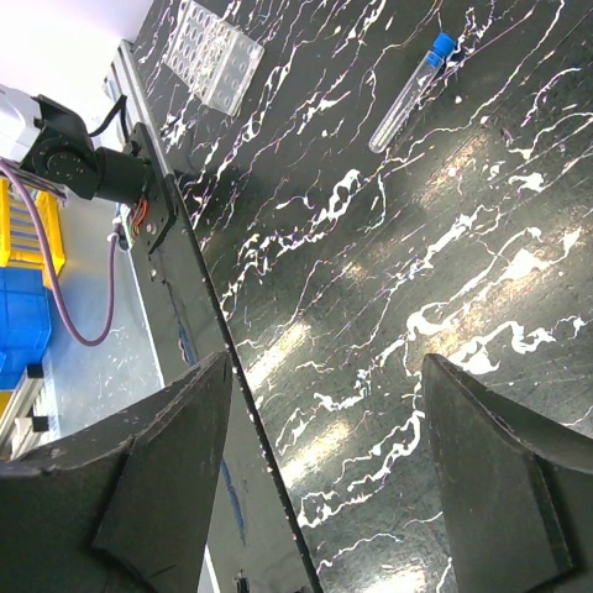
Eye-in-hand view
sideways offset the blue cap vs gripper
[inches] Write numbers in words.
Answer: Right by three inches
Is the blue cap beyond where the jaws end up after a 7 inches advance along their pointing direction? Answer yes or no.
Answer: Yes
